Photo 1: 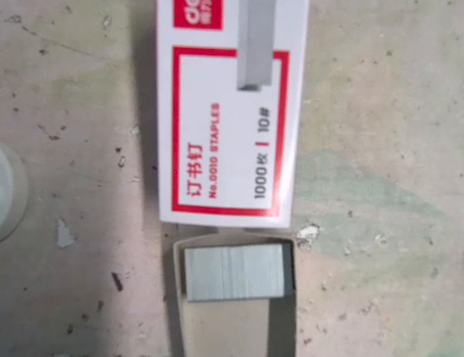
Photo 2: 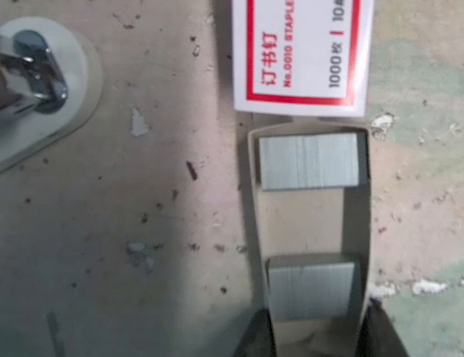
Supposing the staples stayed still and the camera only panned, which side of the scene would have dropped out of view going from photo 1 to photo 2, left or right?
right
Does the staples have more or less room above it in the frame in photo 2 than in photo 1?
less
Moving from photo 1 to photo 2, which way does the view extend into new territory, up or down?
down
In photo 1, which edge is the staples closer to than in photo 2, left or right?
left
